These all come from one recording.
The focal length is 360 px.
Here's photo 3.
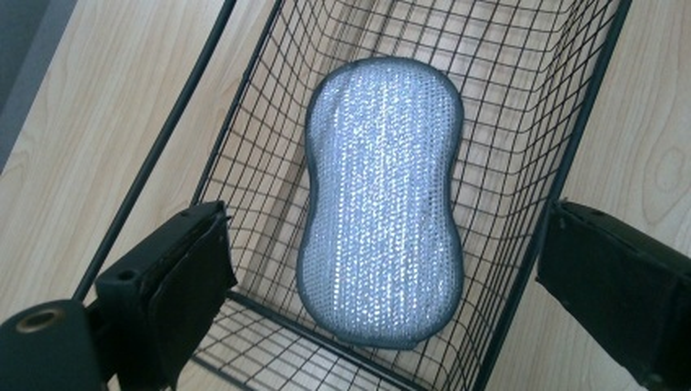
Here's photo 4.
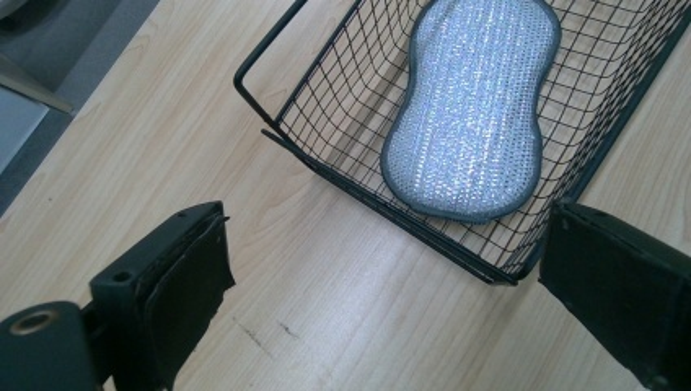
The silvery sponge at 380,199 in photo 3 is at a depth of 20 cm.
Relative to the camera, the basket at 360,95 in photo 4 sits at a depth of 27 cm.
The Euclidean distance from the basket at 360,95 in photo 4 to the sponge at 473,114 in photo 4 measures 9 cm.
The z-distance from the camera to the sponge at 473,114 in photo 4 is 22 cm.
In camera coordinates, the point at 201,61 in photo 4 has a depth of 32 cm.
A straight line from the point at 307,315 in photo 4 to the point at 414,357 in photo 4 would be 8 cm long.
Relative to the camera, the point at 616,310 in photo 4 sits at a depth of 7 cm.
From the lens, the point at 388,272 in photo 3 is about 20 cm away.
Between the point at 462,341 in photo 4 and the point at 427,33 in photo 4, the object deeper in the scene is the point at 427,33 in photo 4.
